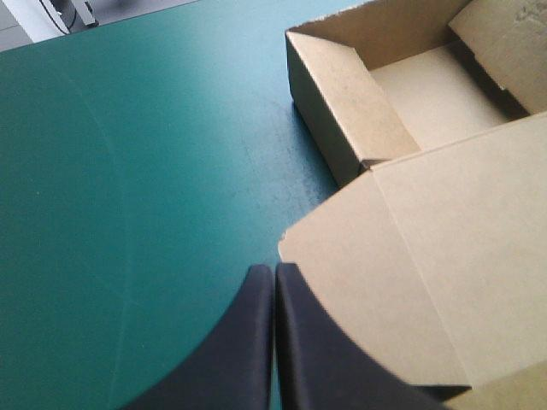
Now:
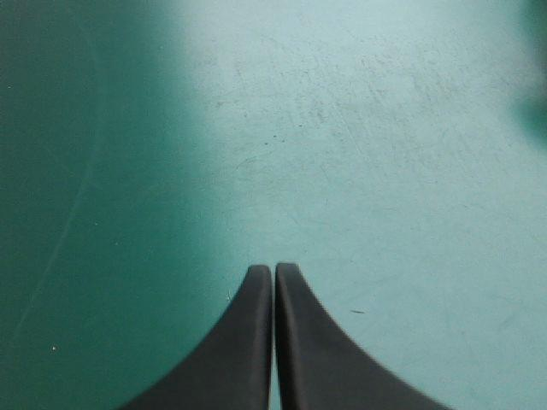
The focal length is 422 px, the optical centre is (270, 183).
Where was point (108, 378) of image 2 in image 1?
out of view
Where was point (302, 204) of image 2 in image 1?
hidden
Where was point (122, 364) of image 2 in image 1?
out of view
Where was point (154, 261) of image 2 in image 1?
hidden
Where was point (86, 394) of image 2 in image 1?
out of view
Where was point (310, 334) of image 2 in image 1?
on the gripper
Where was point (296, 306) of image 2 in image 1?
on the gripper
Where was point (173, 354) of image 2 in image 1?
out of view
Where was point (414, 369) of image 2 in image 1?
out of view
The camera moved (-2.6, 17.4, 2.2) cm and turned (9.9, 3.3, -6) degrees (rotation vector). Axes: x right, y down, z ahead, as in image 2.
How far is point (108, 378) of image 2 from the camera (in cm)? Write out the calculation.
In image 1: out of view, so can't triangulate
Depth by eye ~ 27.2 cm
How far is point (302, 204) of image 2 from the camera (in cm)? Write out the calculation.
In image 1: hidden, so can't triangulate
Depth by eye ~ 36.8 cm
